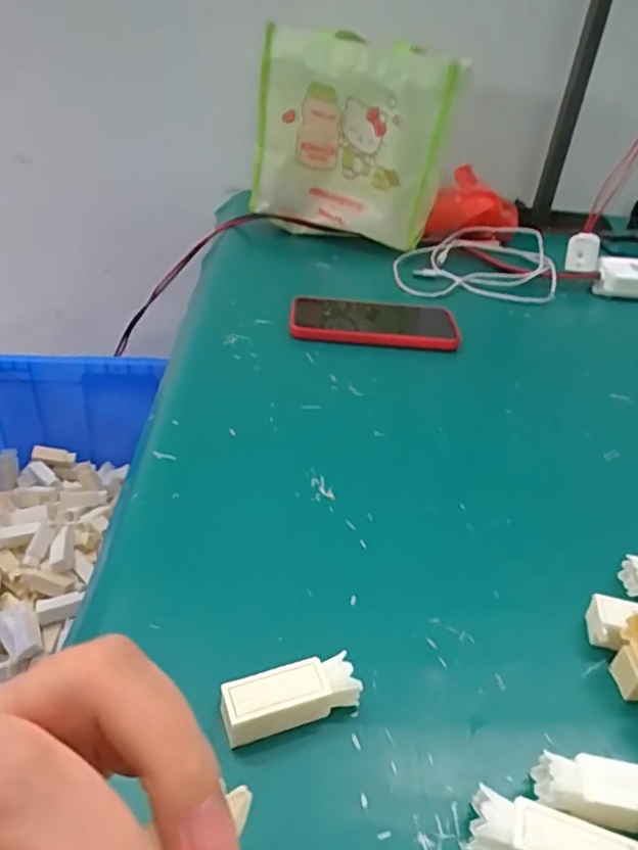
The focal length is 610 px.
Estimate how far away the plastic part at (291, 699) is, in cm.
27.8
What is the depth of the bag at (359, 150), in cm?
74.7
